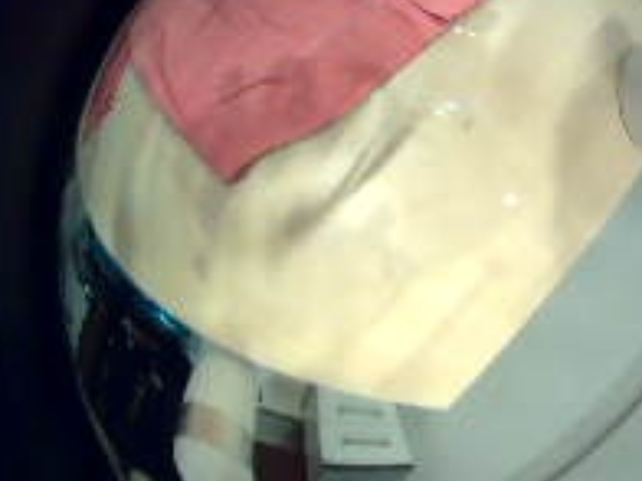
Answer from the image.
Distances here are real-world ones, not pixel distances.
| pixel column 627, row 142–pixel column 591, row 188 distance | 0.100 m |
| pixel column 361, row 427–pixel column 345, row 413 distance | 0.088 m |
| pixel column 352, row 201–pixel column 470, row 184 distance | 0.114 m |
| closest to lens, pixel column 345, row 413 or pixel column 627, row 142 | pixel column 627, row 142 |
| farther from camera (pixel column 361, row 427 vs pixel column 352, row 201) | pixel column 361, row 427 |
